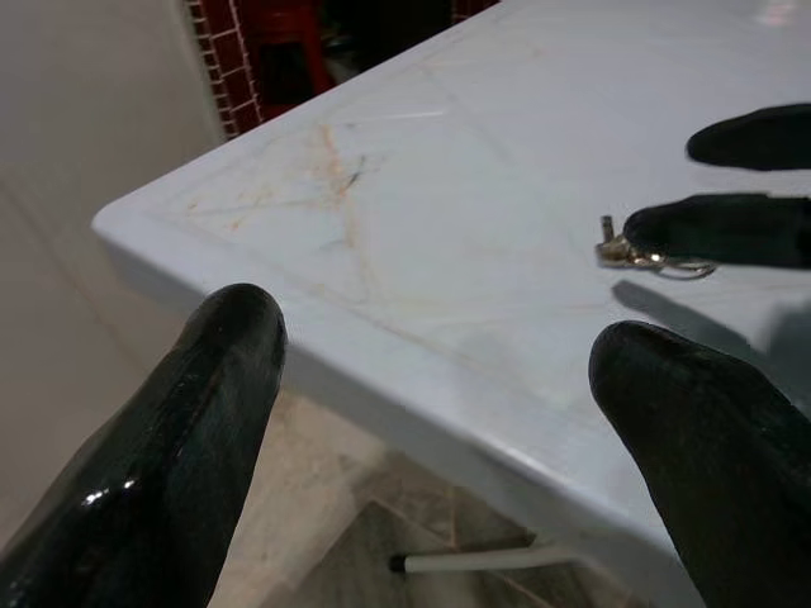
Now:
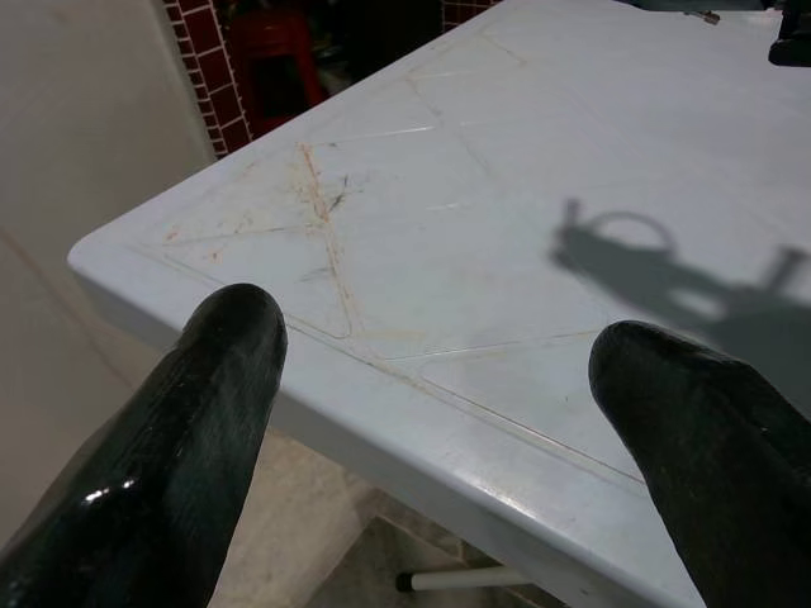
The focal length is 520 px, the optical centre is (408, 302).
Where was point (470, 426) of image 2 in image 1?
[480, 385]
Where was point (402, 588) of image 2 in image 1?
[395, 569]
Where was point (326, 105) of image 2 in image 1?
[342, 88]
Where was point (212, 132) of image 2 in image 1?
[223, 114]
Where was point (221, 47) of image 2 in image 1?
[235, 30]
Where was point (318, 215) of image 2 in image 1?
[336, 191]
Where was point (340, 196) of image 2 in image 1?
[356, 174]
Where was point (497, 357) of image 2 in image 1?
[506, 325]
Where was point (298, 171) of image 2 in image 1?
[315, 149]
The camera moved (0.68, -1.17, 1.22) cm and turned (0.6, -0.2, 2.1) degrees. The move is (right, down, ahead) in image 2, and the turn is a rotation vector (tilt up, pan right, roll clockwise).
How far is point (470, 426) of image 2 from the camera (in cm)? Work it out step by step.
Same point in image 1: (480, 385)
Lens distortion: small
Corrected for the turn = (480, 385) rotated by (-0.6, 0.2, -2.1) degrees = (485, 388)
Parallax in y = 388 − 426 = -38 px
Pixels from centre = 388 − 302 = 86 px
Depth = (focal length × move down − pixels from centre × move ahead) ÷ parallax = (520 × (-1.17) − 86 × 1.22) ÷ (-38) = (-608.4 − 104.92) ÷ (-38) = -713.32 ÷ (-38) = 18.8 cm
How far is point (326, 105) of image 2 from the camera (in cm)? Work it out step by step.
Same point in image 1: (342, 88)
Lens distortion: small
Corrected for the turn = (342, 88) rotated by (-0.6, 0.2, -2.1) degrees = (336, 97)
Parallax in x = 336 − 326 = 10 px
Pixels from centre = 336 − 408 = -72 px
Depth = (focal length × move right − pixels from centre × move ahead) ÷ parallax = (520 × 0.68 − (-72) × 1.22) ÷ 10 = (353.6 − (-87.84)) ÷ 10 = 441.44 ÷ 10 = 44.1 cm
